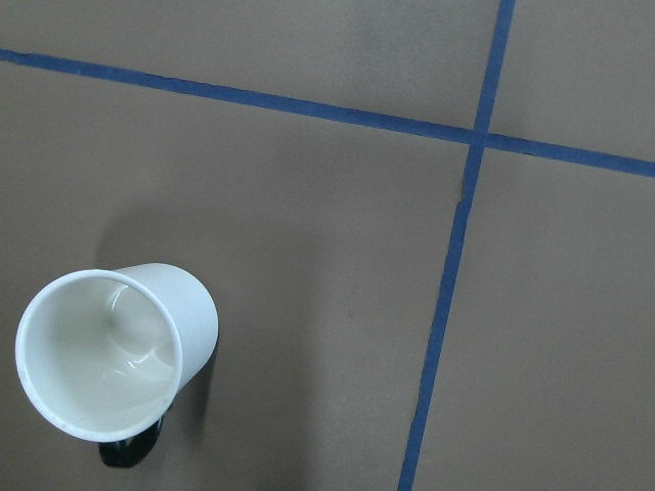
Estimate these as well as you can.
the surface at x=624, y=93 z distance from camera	31.8 centimetres
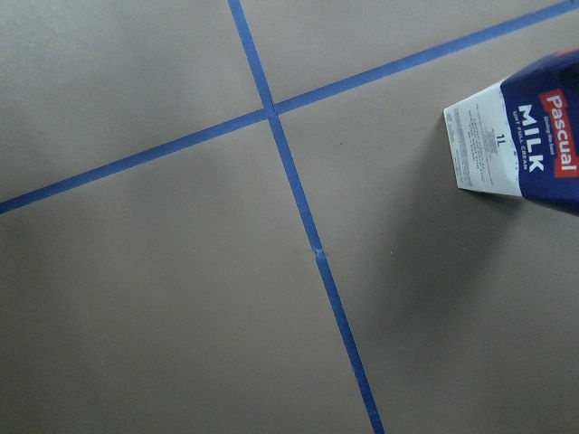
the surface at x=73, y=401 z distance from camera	40.9 centimetres
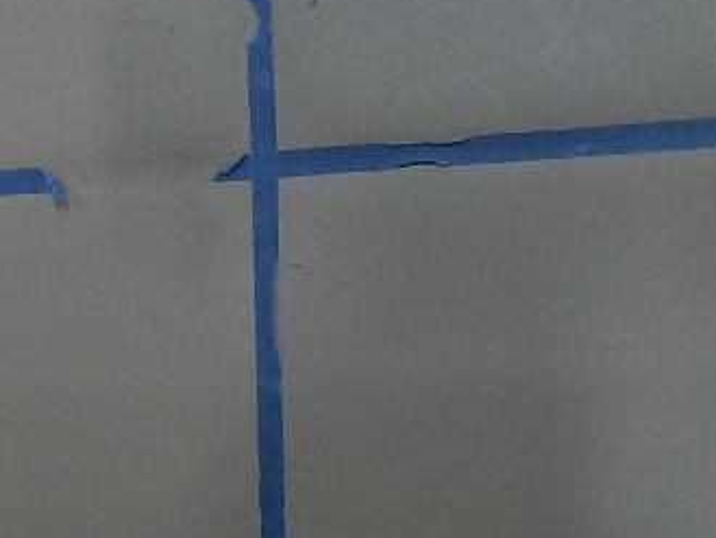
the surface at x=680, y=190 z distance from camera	34.8 centimetres
